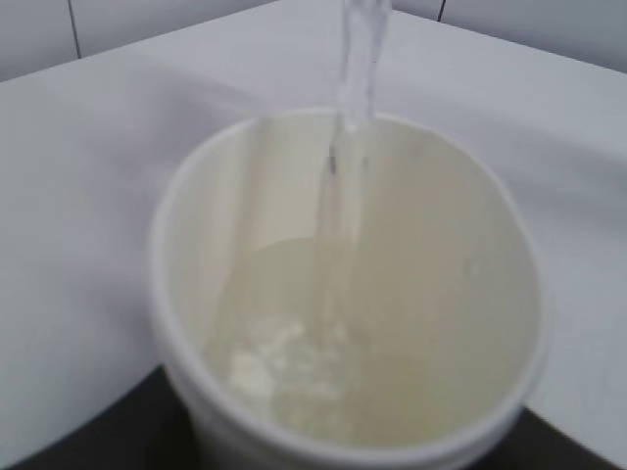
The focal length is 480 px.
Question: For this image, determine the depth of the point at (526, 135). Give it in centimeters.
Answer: about 38 cm

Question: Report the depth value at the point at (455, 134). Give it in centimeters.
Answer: about 37 cm

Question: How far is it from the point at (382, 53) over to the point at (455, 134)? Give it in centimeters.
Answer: about 17 cm

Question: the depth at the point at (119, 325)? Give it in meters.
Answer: about 0.19 m

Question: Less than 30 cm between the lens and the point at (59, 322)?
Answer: yes

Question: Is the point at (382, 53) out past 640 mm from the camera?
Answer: no

